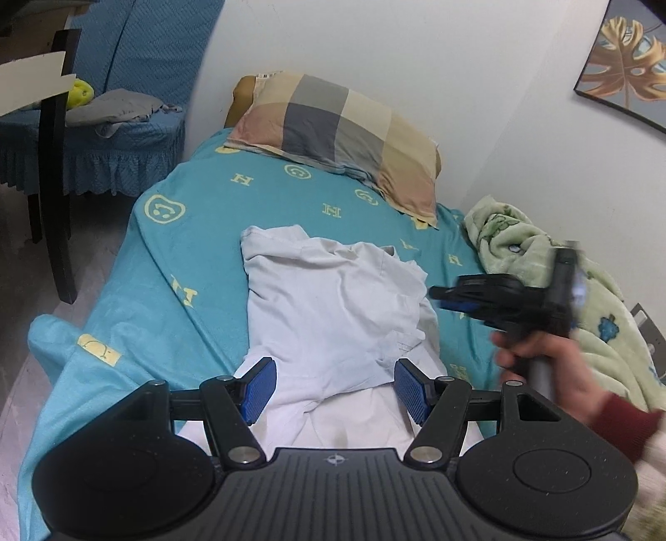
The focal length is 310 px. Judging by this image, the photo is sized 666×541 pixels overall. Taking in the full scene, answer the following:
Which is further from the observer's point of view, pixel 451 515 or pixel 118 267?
pixel 118 267

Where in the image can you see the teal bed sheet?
(187,232)

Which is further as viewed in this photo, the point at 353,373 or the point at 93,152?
the point at 93,152

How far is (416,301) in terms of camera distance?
1.600 ft

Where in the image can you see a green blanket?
[520,249]

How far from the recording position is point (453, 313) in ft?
1.933

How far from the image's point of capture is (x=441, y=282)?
2.213ft

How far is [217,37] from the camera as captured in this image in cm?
79.8

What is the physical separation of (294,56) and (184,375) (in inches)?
44.79

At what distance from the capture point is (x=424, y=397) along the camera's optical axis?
0.333ft

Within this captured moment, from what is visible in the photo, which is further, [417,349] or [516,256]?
[516,256]

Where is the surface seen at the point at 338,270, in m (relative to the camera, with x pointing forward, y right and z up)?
(0.465, 0.003, 0.031)

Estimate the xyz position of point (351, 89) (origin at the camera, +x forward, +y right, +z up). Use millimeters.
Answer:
(1004, 57, 771)

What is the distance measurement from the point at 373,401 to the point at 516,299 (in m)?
0.178

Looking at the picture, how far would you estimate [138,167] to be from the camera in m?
0.713

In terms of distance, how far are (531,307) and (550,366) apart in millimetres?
59

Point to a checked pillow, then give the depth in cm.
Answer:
(341, 137), 88.0 cm

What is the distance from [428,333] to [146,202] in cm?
49.8

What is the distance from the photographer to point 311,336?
33.4 centimetres

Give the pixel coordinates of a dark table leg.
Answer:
(54, 187)

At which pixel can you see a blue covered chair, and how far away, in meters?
[154, 146], 0.696 meters

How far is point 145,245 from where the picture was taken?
14.94 inches

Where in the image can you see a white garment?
[333, 308]
